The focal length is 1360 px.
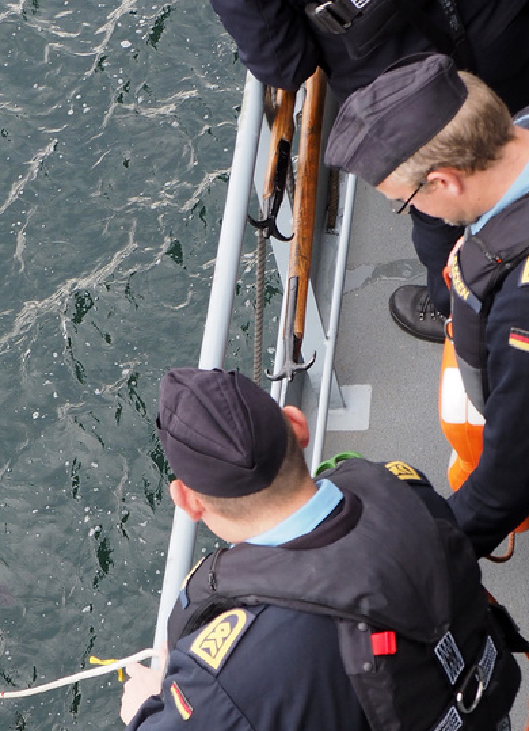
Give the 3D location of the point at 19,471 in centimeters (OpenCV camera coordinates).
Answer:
(-114, 49, 633)

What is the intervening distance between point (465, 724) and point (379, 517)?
0.41 meters

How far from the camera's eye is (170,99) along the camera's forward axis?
775cm

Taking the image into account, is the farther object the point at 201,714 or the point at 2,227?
the point at 2,227

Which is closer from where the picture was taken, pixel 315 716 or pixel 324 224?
pixel 315 716

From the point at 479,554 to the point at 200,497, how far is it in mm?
736

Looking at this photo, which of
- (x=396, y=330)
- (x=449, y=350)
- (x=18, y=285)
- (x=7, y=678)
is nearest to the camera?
(x=449, y=350)

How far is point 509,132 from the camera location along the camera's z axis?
94.9 inches

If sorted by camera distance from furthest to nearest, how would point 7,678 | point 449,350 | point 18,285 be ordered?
point 18,285
point 7,678
point 449,350

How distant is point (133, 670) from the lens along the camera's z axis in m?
2.37

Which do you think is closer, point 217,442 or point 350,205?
point 217,442

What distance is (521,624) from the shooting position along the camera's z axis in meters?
3.67

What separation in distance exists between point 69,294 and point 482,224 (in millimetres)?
4729

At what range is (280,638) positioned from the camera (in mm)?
1987

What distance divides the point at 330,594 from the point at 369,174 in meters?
0.79

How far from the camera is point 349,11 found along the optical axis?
3.36 meters

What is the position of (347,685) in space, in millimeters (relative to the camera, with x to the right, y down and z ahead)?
(125, 478, 2018)

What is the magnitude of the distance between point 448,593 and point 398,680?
157 millimetres

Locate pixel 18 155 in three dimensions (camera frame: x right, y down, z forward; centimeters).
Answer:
(-135, -115, 754)

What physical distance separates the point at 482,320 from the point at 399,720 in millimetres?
789

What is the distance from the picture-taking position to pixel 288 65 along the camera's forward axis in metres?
3.45

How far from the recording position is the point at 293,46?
3433 millimetres

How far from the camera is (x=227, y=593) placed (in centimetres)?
203
